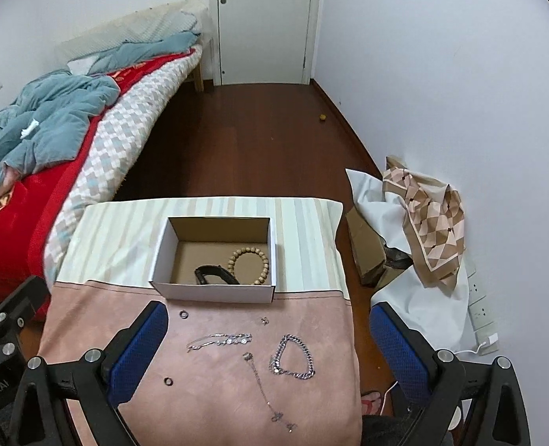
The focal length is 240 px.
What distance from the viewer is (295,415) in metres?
0.264

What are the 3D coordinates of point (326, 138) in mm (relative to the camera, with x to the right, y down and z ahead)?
(345, -557, 1508)

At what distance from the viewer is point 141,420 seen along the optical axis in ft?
0.755

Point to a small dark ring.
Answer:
(183, 315)

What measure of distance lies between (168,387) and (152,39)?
7.563 ft

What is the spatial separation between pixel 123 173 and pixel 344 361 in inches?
28.65

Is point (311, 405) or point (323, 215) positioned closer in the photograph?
point (311, 405)

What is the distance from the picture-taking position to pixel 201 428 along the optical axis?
0.785ft

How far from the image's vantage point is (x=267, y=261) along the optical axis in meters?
0.414

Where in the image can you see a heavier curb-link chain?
(292,357)

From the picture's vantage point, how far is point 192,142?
1.409m

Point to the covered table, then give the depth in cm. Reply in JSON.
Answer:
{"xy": [206, 408], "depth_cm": 26.2}

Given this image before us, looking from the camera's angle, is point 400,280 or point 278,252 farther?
point 400,280

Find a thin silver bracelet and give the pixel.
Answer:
(220, 339)

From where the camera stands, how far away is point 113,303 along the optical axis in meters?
0.342

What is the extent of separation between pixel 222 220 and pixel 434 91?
88.8 centimetres

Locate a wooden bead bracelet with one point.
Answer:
(250, 264)

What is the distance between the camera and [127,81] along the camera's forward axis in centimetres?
95.3

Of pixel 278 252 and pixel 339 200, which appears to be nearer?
pixel 278 252

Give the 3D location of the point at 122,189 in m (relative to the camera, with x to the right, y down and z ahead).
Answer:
(-0.819, -0.190, 1.126)

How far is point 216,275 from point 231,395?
0.199m

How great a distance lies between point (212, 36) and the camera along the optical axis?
1.624 meters

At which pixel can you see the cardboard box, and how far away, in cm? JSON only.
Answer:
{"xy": [213, 257], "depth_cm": 41.7}
